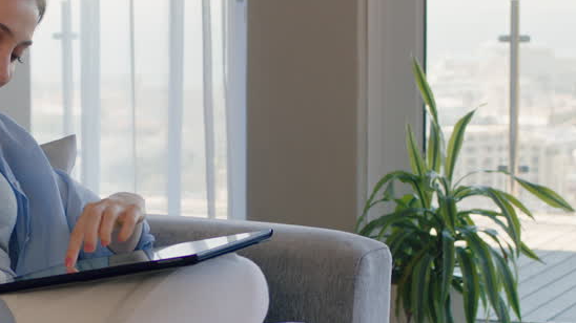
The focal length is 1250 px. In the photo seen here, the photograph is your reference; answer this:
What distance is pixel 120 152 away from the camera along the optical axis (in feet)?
11.0

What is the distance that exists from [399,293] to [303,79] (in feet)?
2.94

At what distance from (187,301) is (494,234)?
1764mm

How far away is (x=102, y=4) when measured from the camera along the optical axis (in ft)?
10.6

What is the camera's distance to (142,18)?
3.35m

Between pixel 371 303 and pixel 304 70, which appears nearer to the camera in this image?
pixel 371 303

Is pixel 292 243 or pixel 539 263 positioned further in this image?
pixel 539 263

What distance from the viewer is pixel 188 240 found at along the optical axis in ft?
6.94

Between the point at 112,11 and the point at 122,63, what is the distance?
0.14 metres

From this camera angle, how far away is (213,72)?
362 cm

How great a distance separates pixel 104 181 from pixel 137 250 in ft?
4.69

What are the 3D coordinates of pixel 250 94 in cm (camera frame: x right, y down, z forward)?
(-12, -21, 390)

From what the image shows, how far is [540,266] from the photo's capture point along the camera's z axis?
3.82m

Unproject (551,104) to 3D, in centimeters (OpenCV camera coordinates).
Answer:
(77, -17, 381)

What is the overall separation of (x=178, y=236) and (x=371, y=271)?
0.36 metres

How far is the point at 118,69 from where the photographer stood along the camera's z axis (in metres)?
3.31

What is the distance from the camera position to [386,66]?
3849mm

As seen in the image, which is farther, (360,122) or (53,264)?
(360,122)

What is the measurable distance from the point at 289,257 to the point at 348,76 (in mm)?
1853

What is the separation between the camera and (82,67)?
320 centimetres

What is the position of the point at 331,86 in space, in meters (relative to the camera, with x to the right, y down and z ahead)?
(0.13, -0.23, 3.81)
